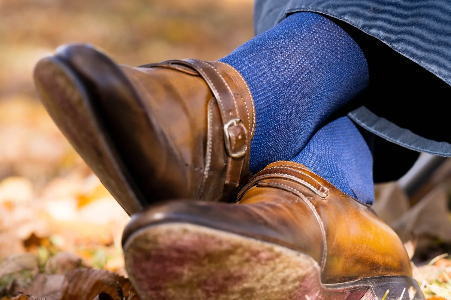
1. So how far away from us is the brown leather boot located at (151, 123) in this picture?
around 49.3 cm
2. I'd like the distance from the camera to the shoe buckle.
around 54.3 cm
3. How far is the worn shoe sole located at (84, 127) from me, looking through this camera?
around 48.2 cm
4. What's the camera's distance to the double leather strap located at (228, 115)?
around 54.9 cm
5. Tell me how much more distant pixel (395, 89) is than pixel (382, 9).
around 10.7 cm
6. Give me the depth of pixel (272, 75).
around 62.8 cm
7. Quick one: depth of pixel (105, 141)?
around 48.0 cm
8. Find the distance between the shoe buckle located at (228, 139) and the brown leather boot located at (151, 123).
around 7.8 cm
